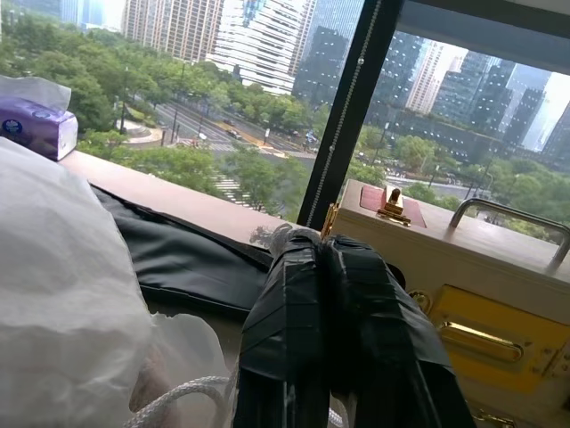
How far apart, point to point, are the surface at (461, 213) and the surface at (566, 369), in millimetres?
162
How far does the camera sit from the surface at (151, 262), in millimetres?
303
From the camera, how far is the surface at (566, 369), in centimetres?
30.8
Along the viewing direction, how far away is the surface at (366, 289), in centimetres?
6.6
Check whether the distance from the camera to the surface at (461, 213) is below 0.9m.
Yes.
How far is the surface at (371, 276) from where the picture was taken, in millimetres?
69
